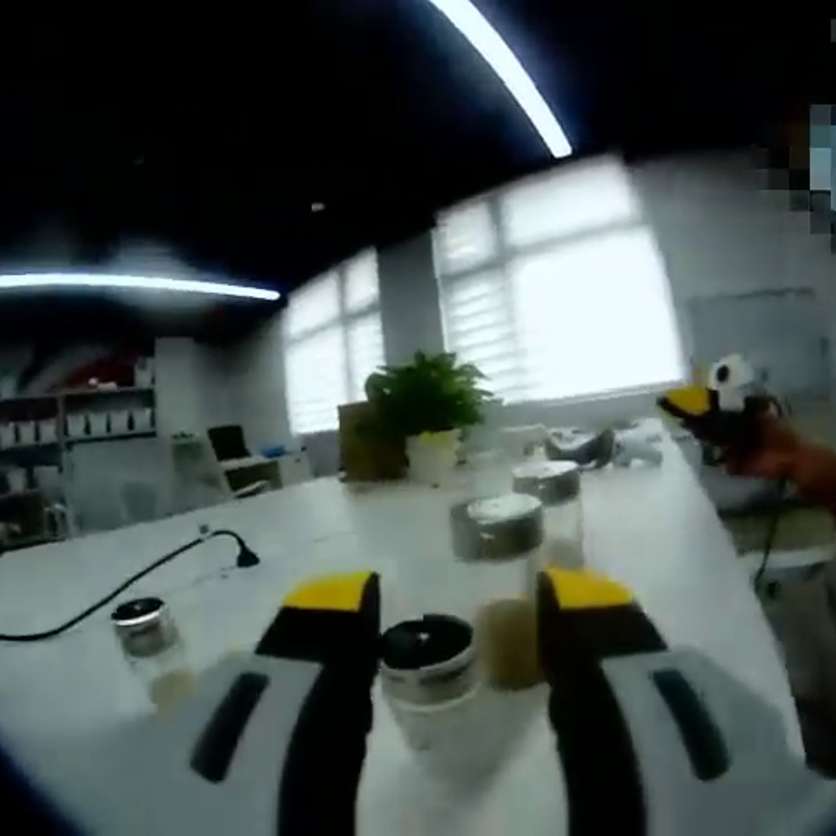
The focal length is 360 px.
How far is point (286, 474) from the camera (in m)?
2.876
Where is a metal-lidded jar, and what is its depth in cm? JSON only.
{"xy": [552, 483], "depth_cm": 26.7}
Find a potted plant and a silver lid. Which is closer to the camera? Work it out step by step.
Potted plant: at (425, 399), depth: about 103.7 cm
Silver lid: at (498, 526), depth: about 18.8 cm
Comparison: 18.8 < 103.7
Closer to the camera: silver lid
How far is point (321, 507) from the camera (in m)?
0.807
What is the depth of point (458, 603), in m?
0.315
